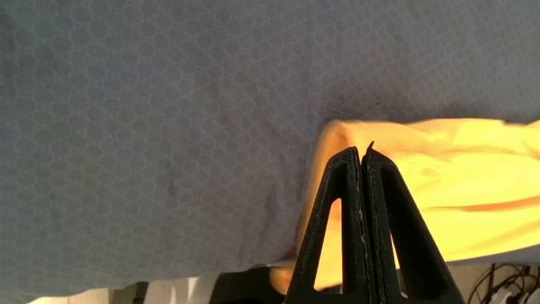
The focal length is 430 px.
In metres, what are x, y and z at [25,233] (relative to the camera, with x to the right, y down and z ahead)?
(-0.114, 0.039, 0.215)

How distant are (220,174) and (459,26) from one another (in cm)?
18.9

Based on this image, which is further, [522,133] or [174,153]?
[522,133]

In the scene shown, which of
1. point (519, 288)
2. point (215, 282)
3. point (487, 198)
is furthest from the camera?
point (519, 288)

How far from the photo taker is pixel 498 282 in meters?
1.110

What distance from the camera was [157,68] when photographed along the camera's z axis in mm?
206

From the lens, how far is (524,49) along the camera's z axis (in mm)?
314

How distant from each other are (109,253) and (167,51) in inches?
4.32

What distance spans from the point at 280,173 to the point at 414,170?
81 millimetres

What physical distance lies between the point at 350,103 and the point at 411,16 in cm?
6.9

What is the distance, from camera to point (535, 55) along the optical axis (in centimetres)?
31.9

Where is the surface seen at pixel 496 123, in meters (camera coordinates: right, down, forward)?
(0.164, -0.021, 0.299)

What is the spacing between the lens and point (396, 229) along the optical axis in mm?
105

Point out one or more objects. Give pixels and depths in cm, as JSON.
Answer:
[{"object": "garment", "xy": [493, 178], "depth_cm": 29.6}]

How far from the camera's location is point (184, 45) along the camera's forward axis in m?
0.208

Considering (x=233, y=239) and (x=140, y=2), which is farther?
(x=233, y=239)

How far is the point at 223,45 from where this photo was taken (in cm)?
21.5

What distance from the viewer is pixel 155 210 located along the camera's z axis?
229 millimetres
